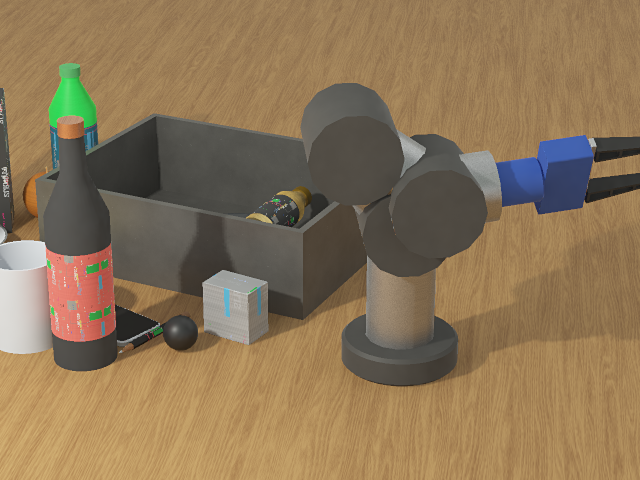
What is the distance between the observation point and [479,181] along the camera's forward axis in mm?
1720

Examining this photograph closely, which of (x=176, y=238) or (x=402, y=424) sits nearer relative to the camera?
(x=402, y=424)

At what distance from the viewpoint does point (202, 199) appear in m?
2.318

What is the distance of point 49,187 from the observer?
2067mm

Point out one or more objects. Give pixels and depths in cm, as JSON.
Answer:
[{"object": "pencil", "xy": [147, 336], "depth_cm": 190.1}, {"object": "ball", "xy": [180, 332], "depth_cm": 186.0}]

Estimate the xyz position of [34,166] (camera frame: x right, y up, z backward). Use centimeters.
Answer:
(-45.0, 11.6, -244.9)

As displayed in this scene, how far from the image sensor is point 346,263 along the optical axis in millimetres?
2056

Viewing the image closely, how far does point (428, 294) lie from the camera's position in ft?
5.910

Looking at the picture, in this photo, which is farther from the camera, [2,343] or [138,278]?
[138,278]

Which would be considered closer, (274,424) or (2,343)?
(274,424)

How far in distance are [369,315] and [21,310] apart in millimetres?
415

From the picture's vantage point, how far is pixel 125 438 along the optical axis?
1698mm

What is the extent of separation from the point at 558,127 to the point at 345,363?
92.8 centimetres

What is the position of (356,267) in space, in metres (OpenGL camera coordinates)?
(0.049, -0.037, -2.090)

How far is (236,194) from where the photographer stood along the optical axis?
2295 millimetres

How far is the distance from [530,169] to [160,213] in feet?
1.680

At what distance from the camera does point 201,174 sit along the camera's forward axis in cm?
231.0

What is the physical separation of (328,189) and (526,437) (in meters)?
0.348
